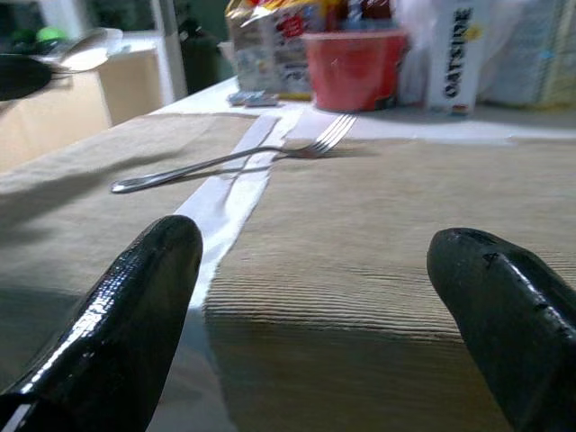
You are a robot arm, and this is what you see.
The spot at [478, 305] lies at roughly 78mm from the camera.
Between the spot at [299, 31] and the spot at [156, 192], the one closer to the camera is the spot at [156, 192].
In the real scene, the spot at [472, 154] and the spot at [478, 305] are separated by 209mm, point to point.
Comparing the spot at [510, 68] and the spot at [464, 197], the more distant object is the spot at [510, 68].
